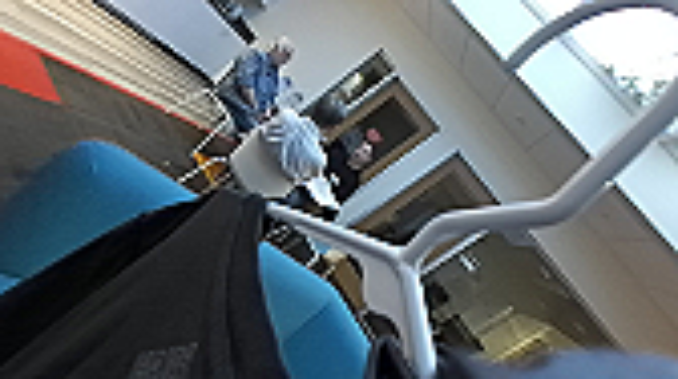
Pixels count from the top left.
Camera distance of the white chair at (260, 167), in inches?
Around 89.5 in.
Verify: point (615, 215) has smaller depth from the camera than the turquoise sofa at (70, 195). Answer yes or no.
no
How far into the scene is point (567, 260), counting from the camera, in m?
3.796 m, roughly.
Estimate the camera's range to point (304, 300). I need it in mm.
Roughly 1311 mm from the viewpoint.
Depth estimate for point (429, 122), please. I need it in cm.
Maybe 431.7 cm.
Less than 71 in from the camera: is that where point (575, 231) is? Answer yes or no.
no
